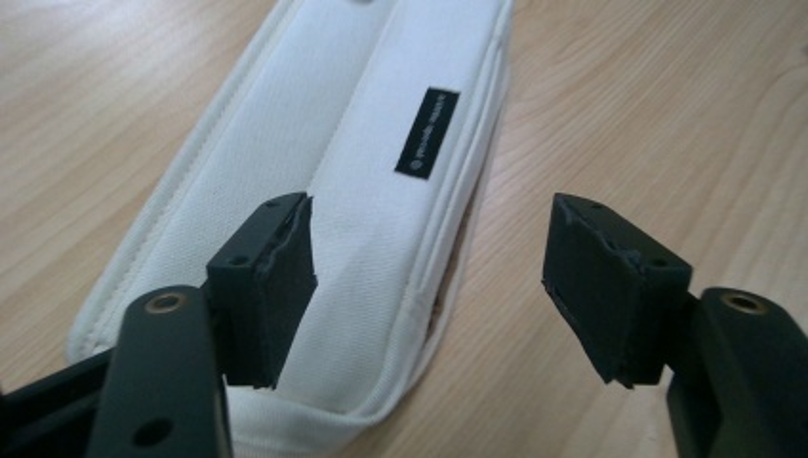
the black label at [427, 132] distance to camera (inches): 8.0
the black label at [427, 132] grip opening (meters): 0.017
